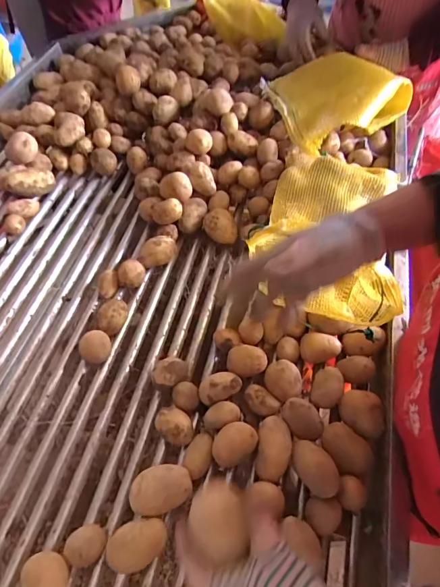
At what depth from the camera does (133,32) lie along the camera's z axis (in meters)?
1.037

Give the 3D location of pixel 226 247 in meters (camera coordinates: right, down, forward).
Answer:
(0.013, -0.089, 0.760)

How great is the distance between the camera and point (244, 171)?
77.1cm

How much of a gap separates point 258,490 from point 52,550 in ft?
0.881

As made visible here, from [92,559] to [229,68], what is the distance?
994 millimetres

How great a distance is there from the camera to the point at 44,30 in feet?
3.654

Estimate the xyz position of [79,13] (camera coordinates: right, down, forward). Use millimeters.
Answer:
(-377, -750, 1046)

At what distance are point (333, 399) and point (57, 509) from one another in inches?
16.16

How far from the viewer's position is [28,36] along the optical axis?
46.05 inches

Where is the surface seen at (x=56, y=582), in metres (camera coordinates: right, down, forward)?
(-0.190, 0.336, 0.453)

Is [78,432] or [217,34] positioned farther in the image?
[217,34]

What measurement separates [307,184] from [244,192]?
161 millimetres

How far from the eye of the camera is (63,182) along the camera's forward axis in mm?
858

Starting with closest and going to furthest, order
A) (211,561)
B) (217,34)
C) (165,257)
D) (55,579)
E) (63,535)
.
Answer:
1. (211,561)
2. (55,579)
3. (63,535)
4. (165,257)
5. (217,34)

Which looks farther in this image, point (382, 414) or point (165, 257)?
point (165, 257)

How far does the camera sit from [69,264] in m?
0.759

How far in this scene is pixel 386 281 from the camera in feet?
1.673

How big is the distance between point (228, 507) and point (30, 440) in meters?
0.358

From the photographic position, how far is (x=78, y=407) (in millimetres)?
609

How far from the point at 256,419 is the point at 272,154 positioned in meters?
0.525

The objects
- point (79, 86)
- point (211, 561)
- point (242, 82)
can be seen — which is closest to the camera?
point (211, 561)

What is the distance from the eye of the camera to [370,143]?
2.804 ft

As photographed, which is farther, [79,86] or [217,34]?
[217,34]
